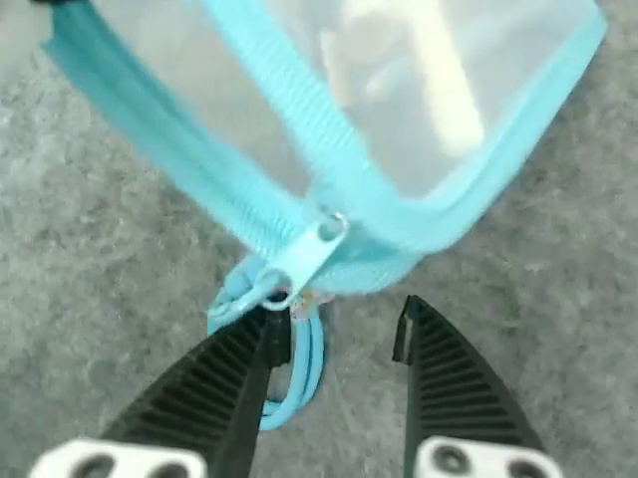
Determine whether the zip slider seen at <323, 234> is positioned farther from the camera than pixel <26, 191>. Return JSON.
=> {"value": false}
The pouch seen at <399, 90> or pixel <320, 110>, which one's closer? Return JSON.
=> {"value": "pixel <320, 110>"}
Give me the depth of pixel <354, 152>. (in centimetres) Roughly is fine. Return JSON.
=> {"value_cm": 10}
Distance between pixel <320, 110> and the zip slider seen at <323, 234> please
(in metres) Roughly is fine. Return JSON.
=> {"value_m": 0.03}
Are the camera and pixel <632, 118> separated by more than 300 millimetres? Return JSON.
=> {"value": false}
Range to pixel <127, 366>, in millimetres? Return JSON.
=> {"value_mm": 200}
